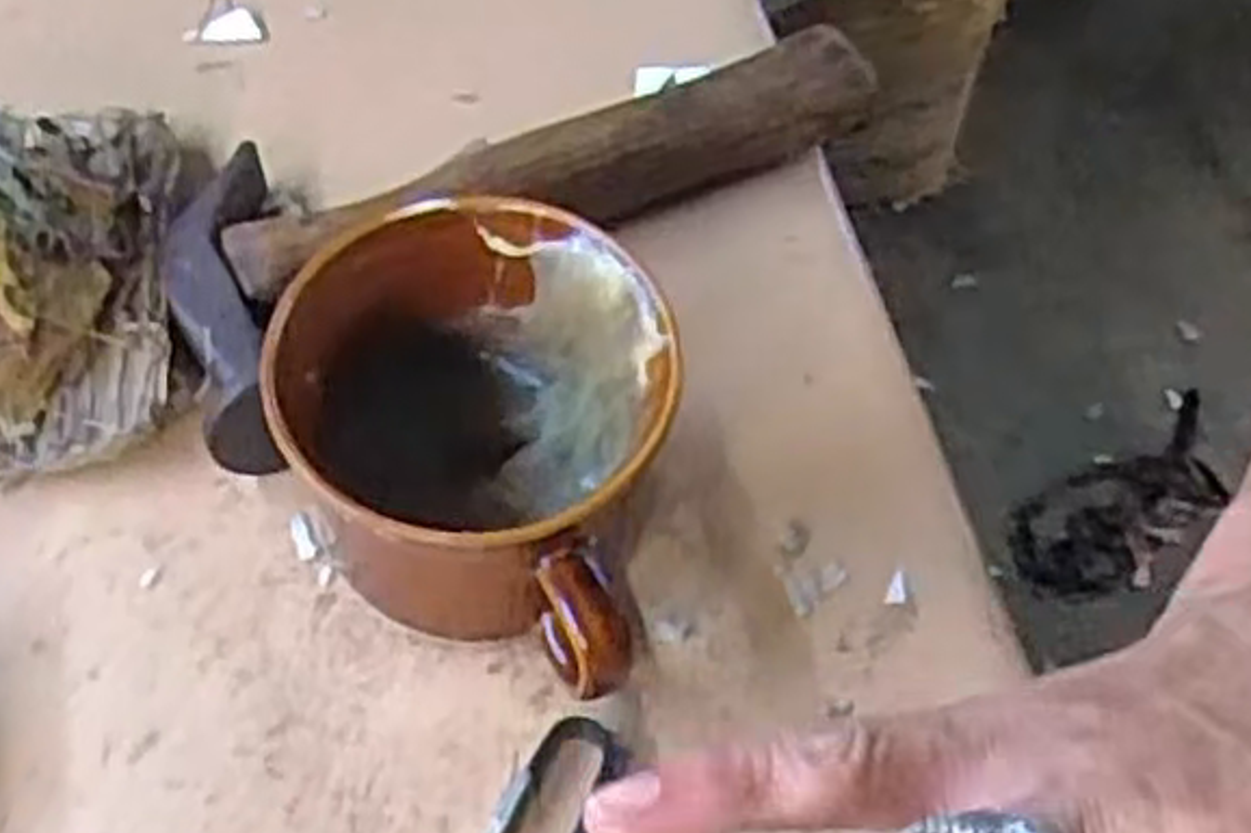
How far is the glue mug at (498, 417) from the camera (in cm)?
33.9
